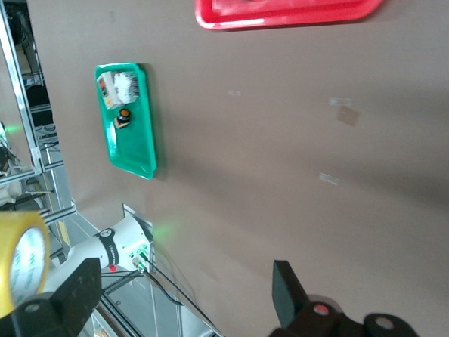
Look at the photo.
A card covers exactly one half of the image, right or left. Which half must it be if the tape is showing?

Right.

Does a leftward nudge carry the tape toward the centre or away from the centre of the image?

Away from the centre.

